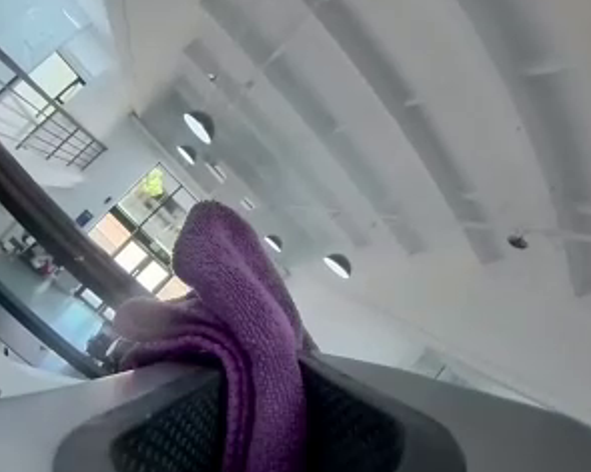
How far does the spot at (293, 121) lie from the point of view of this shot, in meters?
4.825 meters
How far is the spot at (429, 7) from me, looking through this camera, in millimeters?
2160 millimeters
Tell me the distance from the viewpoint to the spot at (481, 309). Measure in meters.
4.394 meters
